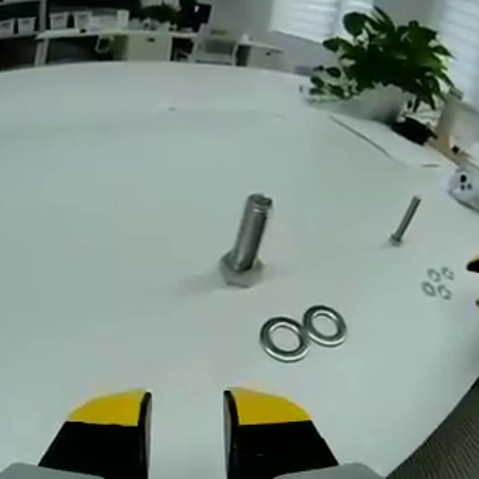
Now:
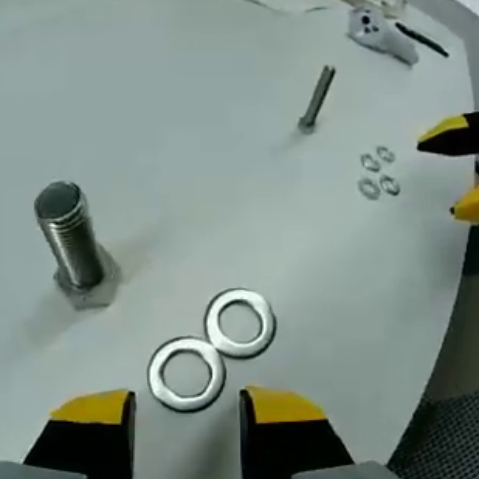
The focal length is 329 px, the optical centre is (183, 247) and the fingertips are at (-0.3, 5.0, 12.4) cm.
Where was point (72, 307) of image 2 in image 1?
[224, 281]
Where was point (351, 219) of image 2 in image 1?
[410, 304]
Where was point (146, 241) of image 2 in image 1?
[279, 265]
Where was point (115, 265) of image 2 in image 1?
[261, 265]
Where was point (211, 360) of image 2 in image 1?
[303, 337]
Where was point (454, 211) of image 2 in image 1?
out of view
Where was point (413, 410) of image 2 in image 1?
[416, 445]
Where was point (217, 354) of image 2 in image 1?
[307, 336]
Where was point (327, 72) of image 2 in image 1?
[415, 200]
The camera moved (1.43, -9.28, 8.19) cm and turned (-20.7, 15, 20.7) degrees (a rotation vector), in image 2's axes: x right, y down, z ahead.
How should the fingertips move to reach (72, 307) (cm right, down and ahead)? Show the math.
In image 1: (224, 281)
Lens distortion: small
With the camera's turn undone = (224, 281) rotated by (20.7, -15, -20.7) degrees = (126, 161)
Parallax in y = 161 - 307 = -146 px
Pixels from centre = 161 - 247 = -86 px
Depth = (focal length · move down - pixels from centre · move ahead) / parallax = (329 · (-9.28) - (-86) · 8.19) / (-146) = (-3053.12 - (-704.34)) / (-146) = -2348.78 / (-146) = 16.1 cm
Right of the camera ≈ -5.7 cm
Down from the camera ≈ 3.1 cm
From the fingertips = (right, down, depth) - fingertips = (-5.7, 3.1, 16.1) - (-0.3, 5.0, 12.4) = (-5.4, -1.9, 3.7) cm
Between the fingers? no
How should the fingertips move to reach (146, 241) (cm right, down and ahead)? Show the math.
In image 1: (279, 265)
Lens distortion: small
With the camera's turn undone = (279, 265) rotated by (20.7, -15, -20.7) degrees = (172, 126)
Parallax in y = 126 - 241 = -115 px
Pixels from centre = 126 - 247 = -121 px
Depth = (focal length · move down - pixels from centre · move ahead) / parallax = (329 · (-9.28) - (-121) · 8.19) / (-115) = (-3053.12 - (-990.99)) / (-115) = -2062.13 / (-115) = 17.9 cm
Right of the camera = (x - centre x) · depth / focal length = (146 - 183) · 17.9 / 329 = -2.0 cm
Down from the camera = (y - centre y) · depth / focal length = (241 - 247) · 17.9 / 329 = -0.3 cm
From the fingertips = (right, down, depth) - fingertips = (-2.0, -0.3, 17.9) - (-0.3, 5.0, 12.4) = (-1.7, -5.3, 5.5) cm
Between the fingers? no
